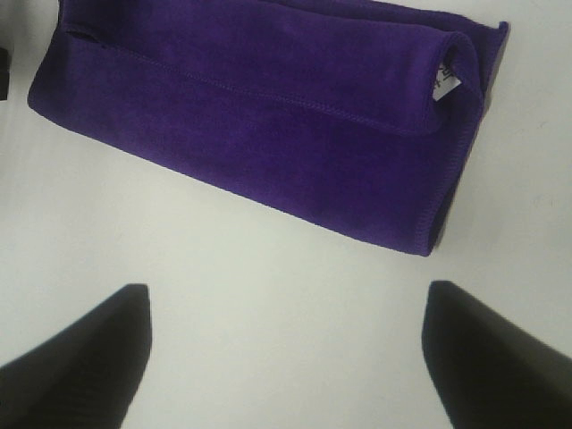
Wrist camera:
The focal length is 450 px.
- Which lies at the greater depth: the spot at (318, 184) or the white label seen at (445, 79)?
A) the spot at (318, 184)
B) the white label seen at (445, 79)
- A
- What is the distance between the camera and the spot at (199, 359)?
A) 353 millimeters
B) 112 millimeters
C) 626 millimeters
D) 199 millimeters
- A
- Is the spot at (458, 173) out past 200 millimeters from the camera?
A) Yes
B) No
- A
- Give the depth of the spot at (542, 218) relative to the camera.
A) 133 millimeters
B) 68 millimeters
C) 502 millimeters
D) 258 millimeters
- D
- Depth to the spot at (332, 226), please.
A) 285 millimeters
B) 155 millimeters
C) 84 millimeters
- A
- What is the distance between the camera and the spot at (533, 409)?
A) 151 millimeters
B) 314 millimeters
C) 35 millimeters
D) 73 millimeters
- D
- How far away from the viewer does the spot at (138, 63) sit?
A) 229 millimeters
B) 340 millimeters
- B
